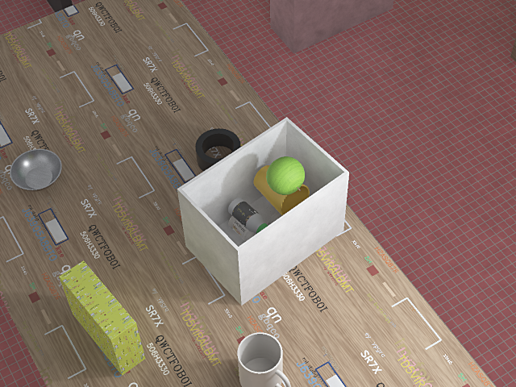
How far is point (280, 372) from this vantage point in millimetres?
1850

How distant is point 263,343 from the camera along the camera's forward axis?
6.286 feet

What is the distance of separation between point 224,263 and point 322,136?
1.472 meters

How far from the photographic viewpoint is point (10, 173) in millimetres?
2226

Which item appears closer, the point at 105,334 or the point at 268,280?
the point at 105,334

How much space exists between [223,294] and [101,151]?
0.507m

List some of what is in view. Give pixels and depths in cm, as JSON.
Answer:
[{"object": "bottle", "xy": [247, 215], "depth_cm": 207.5}]

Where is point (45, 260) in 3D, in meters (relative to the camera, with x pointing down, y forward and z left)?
(0.149, 2.128, 0.477)

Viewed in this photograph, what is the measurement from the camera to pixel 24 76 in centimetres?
246.2

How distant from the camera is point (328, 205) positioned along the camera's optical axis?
2.019m

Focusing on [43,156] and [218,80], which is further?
[218,80]

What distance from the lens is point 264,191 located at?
2089 mm

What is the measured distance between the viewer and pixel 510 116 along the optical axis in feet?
11.213

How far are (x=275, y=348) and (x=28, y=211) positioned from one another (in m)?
0.698

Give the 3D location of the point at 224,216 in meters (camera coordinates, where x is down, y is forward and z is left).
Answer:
(0.052, 2.158, 0.076)

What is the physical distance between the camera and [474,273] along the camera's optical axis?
119.48 inches

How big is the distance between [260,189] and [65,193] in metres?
0.481

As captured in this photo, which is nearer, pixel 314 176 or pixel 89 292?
pixel 89 292
